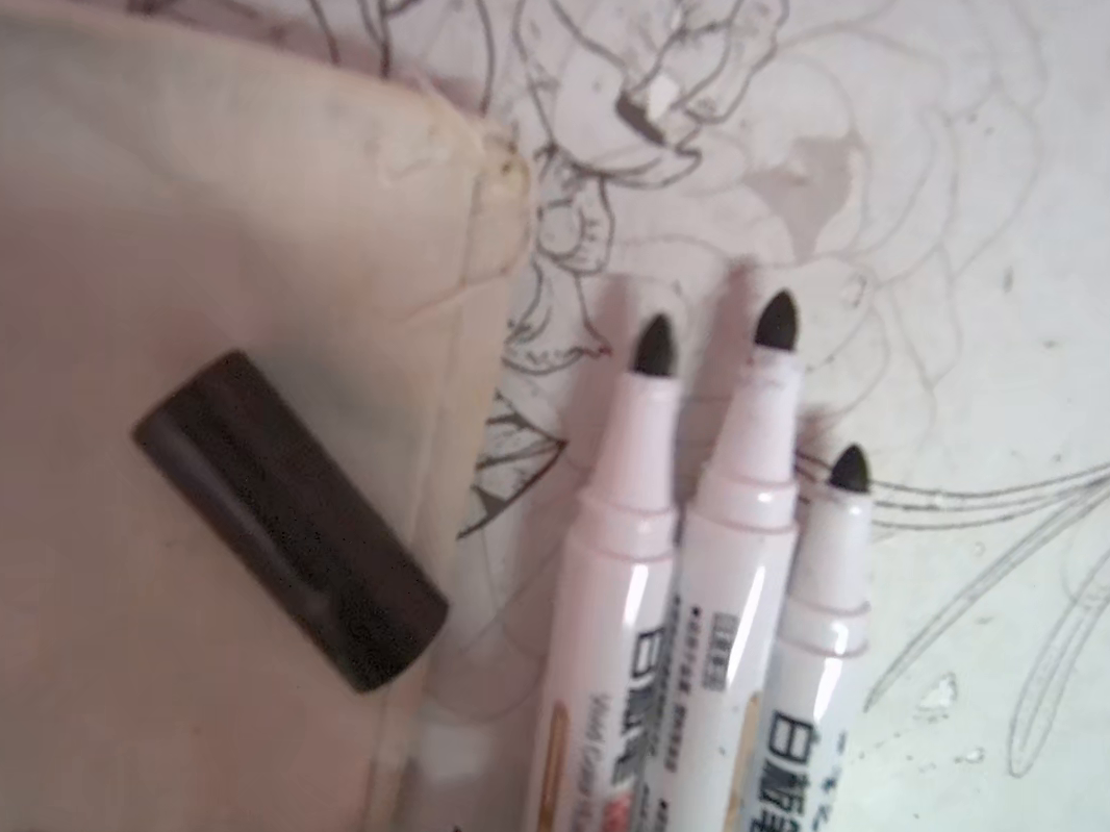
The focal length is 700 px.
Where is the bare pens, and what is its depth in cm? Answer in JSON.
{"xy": [719, 631], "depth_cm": 8.6}
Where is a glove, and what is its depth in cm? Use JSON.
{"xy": [5, 306], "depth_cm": 6.9}
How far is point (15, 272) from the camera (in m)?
0.068
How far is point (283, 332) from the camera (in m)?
0.074
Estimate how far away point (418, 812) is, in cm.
10.0
